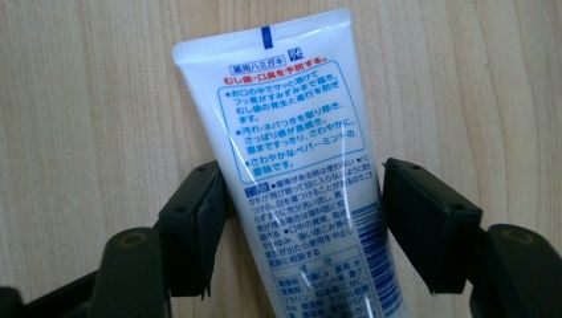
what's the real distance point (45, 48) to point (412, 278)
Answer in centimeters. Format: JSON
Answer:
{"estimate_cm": 16.2}
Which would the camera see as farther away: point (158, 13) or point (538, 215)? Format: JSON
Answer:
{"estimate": "point (538, 215)"}
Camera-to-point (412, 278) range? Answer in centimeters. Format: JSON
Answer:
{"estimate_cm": 11.9}
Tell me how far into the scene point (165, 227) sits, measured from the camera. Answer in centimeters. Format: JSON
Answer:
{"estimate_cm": 6.3}
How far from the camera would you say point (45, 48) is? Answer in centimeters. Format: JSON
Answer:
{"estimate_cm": 9.7}
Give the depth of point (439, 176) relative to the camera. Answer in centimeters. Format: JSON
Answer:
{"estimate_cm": 11.6}
